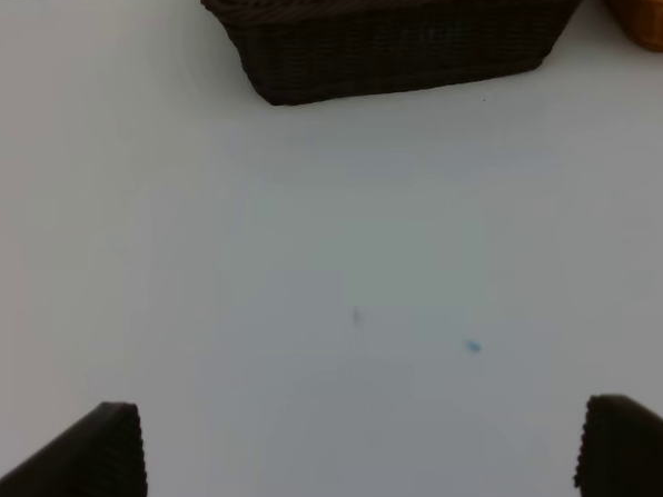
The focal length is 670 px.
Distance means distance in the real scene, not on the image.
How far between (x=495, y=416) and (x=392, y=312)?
0.09 m

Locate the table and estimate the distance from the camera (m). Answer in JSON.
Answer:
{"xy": [469, 347], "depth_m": 0.406}

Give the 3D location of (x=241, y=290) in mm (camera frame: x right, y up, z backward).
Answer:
(-58, -27, -435)

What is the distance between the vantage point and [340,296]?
43.1cm

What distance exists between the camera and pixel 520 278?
17.29 inches

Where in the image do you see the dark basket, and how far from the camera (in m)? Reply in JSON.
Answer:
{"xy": [393, 47], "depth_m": 0.512}

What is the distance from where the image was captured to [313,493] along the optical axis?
1.153 feet

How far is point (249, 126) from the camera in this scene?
53.8 centimetres

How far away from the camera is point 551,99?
56.1 cm

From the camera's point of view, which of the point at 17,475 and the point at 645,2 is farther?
the point at 645,2

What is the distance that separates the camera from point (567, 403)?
38.3cm

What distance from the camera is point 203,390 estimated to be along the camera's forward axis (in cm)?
39.0

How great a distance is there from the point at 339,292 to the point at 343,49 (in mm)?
191

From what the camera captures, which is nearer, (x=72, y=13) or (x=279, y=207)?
(x=279, y=207)

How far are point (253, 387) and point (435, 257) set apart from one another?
5.91 inches

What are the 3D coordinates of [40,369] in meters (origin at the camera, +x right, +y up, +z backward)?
(-0.169, -0.071, -0.399)

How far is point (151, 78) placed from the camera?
576mm

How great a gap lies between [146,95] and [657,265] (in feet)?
1.34

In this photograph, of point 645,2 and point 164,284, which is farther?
point 645,2
